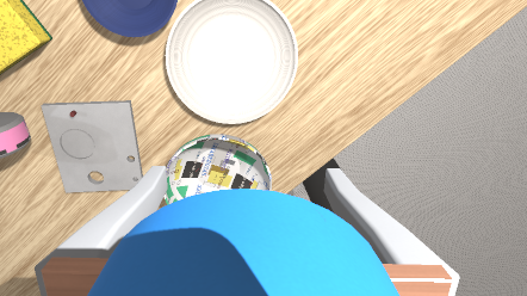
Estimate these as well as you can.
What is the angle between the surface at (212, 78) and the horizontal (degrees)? 0
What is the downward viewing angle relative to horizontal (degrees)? 63
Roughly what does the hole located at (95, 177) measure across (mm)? 22
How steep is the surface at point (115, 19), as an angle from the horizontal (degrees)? 42
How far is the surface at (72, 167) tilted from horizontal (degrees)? 0
